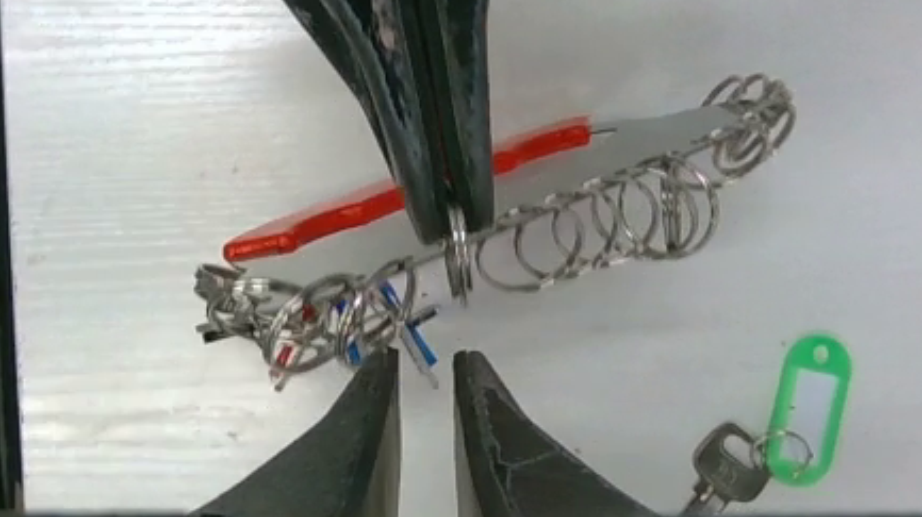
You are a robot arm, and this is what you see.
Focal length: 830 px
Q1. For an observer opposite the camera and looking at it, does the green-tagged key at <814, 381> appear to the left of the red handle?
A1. yes

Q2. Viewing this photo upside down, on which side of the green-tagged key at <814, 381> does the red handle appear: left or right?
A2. right

